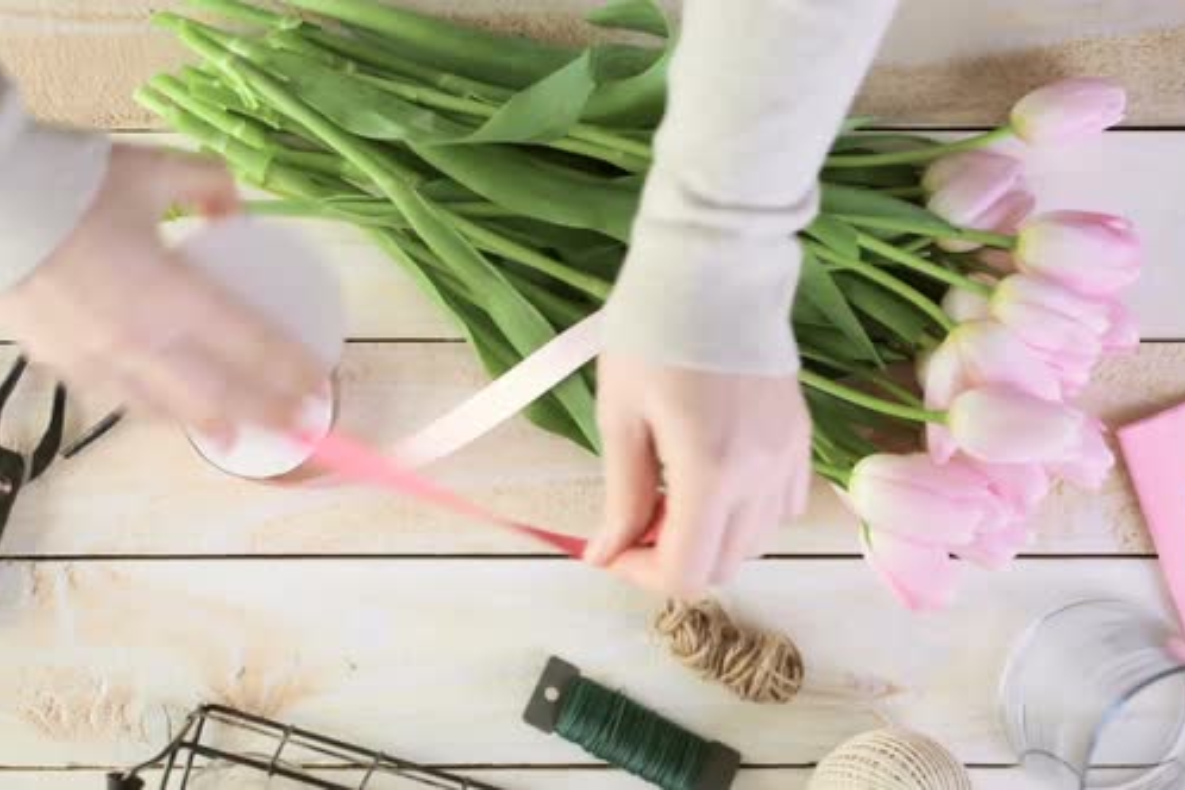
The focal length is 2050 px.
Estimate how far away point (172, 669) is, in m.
1.042
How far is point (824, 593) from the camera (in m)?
1.039
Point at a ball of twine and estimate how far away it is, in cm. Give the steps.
Location: (731, 650)
Opposite edges: (660, 615), (800, 686)
Apparent size = sqrt((800 - 660)^2 + (686 - 615)^2) = 157 px
Physical size: about 7.8 cm
Distance from the camera = focal length * physical size / apparent size = 2050 * 7.8 / 157 = 101.8 cm
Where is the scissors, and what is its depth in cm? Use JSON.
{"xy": [1, 469], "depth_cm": 101.5}
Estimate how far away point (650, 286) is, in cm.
72.9
